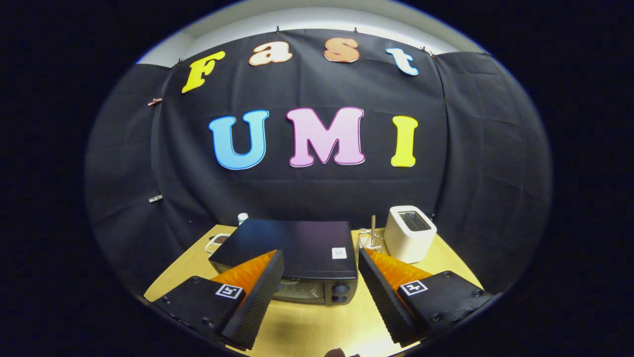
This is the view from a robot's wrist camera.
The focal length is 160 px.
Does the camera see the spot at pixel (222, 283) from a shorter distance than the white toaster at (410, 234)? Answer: yes
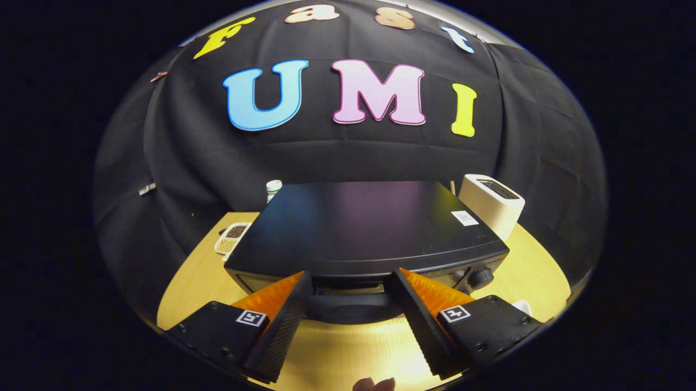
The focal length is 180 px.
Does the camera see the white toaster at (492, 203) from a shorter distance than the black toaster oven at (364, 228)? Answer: no
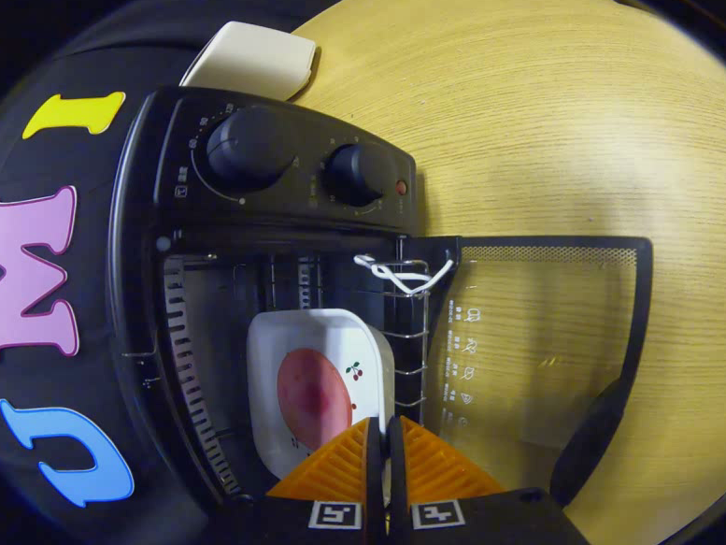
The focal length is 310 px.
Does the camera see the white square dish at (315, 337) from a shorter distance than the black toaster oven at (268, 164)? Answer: no
